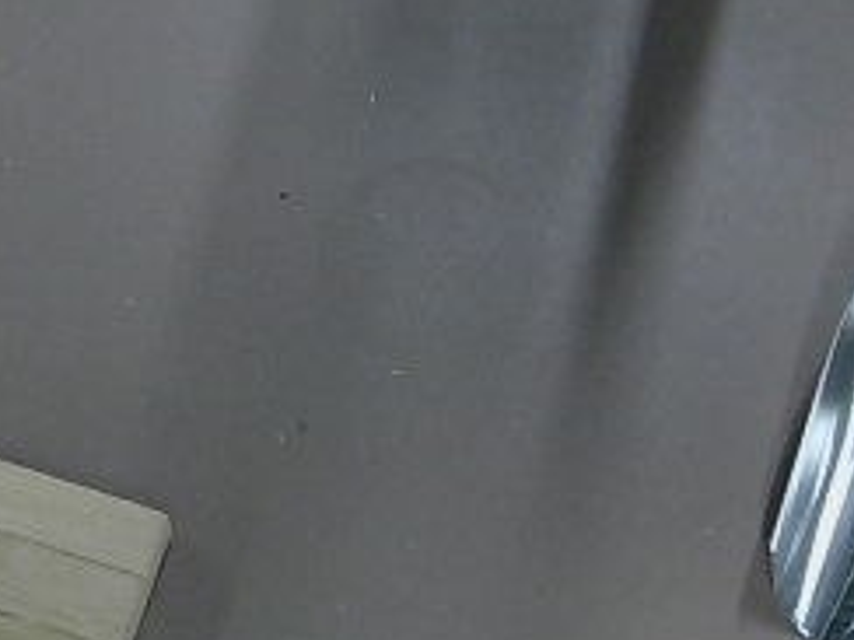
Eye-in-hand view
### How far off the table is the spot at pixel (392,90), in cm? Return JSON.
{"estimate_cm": 0.0}

